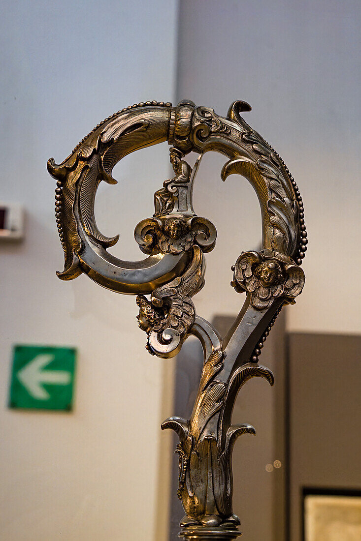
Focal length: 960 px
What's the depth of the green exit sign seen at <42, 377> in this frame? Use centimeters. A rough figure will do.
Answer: 222 centimeters.
